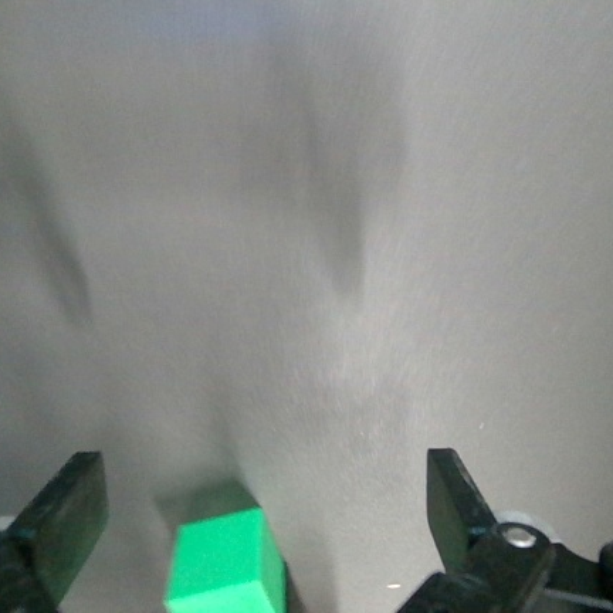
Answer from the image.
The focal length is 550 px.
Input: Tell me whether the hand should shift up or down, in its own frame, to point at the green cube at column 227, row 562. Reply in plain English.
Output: In gripper coordinates, the vertical direction toward the green cube at column 227, row 562 is down.
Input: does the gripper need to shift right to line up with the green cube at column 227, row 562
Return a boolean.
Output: False
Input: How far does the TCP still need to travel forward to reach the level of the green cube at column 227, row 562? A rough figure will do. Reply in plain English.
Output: Along the gripper's pointing direction, the green cube at column 227, row 562 lies ahead of the fingertips by 4 centimeters.
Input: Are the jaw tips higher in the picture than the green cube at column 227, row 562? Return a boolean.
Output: True.
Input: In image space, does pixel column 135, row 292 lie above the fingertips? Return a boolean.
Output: True.
